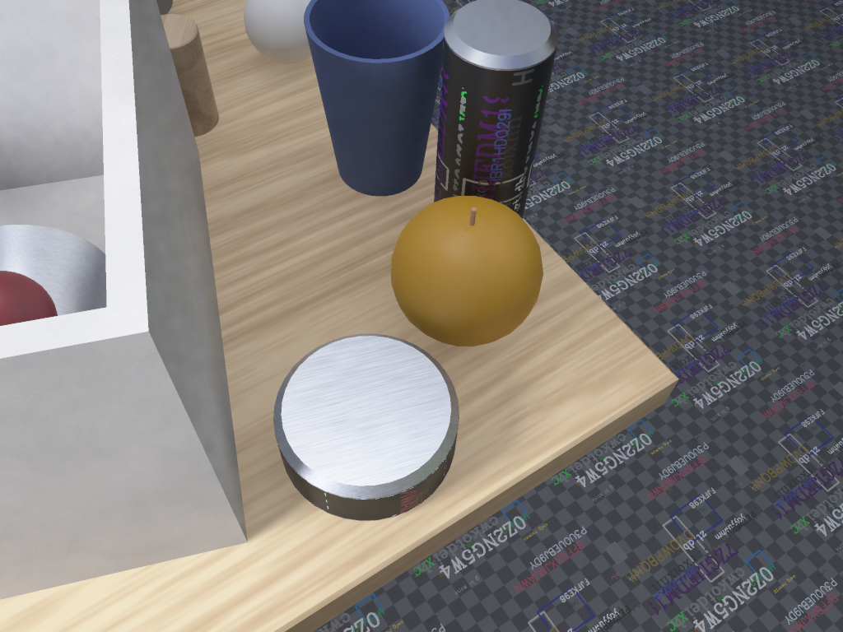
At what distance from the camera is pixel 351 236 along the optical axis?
0.453 metres

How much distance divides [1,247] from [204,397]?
0.127 meters

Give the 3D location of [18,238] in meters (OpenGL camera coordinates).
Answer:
(-0.180, 0.035, -0.343)

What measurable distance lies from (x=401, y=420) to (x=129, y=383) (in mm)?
145

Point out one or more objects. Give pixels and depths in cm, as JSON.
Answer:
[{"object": "cup", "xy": [378, 91], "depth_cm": 39.7}]

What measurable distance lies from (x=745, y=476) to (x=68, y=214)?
41.96 inches

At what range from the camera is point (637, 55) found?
179.3 centimetres

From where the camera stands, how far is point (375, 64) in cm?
38.1

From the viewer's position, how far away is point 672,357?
130.9 centimetres

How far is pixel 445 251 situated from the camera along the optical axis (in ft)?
1.180

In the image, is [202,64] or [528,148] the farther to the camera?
[202,64]

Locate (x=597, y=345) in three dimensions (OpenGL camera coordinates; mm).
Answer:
(95, -16, -413)

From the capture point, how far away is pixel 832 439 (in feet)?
4.029

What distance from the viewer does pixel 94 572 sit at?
33.1cm

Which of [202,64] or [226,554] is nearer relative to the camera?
[226,554]

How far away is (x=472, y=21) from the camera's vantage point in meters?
0.354

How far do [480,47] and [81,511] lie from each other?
0.252 m

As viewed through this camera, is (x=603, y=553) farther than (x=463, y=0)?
No
